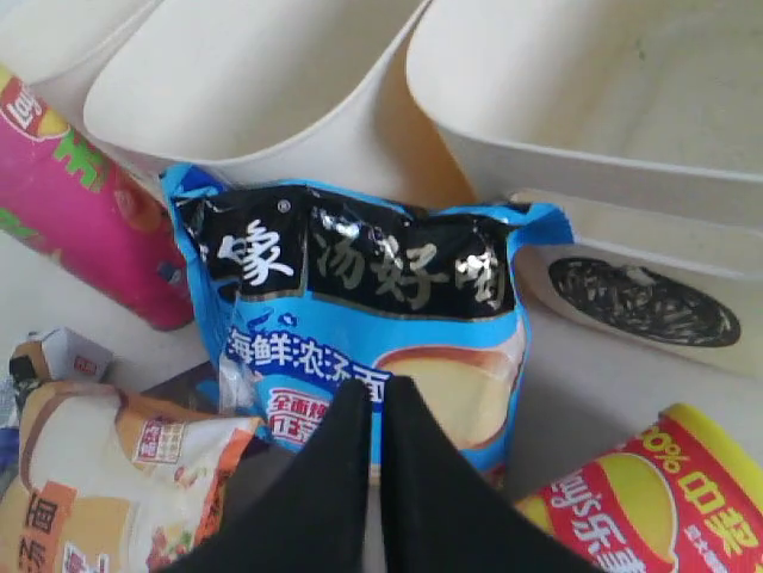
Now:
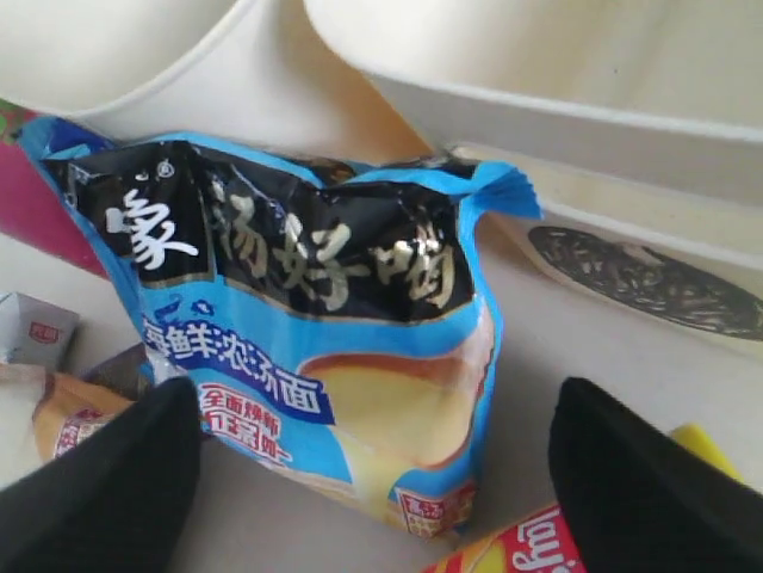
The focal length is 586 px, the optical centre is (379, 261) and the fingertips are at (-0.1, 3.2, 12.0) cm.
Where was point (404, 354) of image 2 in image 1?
[465, 346]
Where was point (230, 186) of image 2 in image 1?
[338, 218]
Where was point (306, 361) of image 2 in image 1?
[384, 354]
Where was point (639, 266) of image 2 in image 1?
[635, 287]
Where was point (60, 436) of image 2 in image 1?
[142, 435]
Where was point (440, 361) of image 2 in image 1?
[490, 353]
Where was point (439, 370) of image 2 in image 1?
[489, 361]
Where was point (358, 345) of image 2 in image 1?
[429, 339]
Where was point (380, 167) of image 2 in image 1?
[456, 206]
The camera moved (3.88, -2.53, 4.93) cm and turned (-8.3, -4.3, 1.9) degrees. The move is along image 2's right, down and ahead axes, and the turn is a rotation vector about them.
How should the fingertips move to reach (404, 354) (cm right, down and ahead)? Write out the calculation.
In image 1: (465, 346)
Lens distortion: small
Without the rotation = (465, 346) rotated by (8.3, 4.3, -1.9) degrees = (511, 257)
Shift in x = 511 − 404 = 107 px
Pixels from centre = 511 − 379 = 132 px
Depth = (focal length × move right − pixels from centre × move ahead) ÷ shift = (586 × 3.88 − 132 × 4.93) ÷ 107 = (2273.68 − 650.76) ÷ 107 = 1622.92 ÷ 107 = 15.2 cm
Right of the camera = (x − centre x) × depth ÷ focal length = (404 − 379) × 15.2 ÷ 586 = 0.6 cm
Down from the camera = (y − centre y) × depth ÷ focal length = (354 − 261) × 15.2 ÷ 586 = 2.4 cm
Offset = (right, down, depth) − fingertips = (0.6, 2.4, 15.2) − (-0.1, 3.2, 12.0) = (0.7, -0.8, 3.2) cm
Between the fingers? no
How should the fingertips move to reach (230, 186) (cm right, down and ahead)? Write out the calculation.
In image 1: (338, 218)
Lens distortion: small
Without the rotation = (338, 218) rotated by (8.3, 4.3, -1.9) degrees = (379, 132)
Shift in x = 379 − 230 = 149 px
Pixels from centre = 379 − 379 = 0 px
Depth = (focal length × move right − pixels from centre × move ahead) ÷ shift = (586 × 3.88 − 0 × 4.93) ÷ 149 = (2273.68 − 0) ÷ 149 = 2273.68 ÷ 149 = 15.3 cm
Right of the camera = (x − centre x) × depth ÷ focal length = (230 − 379) × 15.3 ÷ 586 = -3.9 cm
Down from the camera = (y − centre y) × depth ÷ focal length = (186 − 261) × 15.3 ÷ 586 = -2.0 cm
Offset = (right, down, depth) − fingertips = (-3.9, -2.0, 15.3) − (-0.1, 3.2, 12.0) = (-3.8, -5.2, 3.3) cm
Between the fingers? no
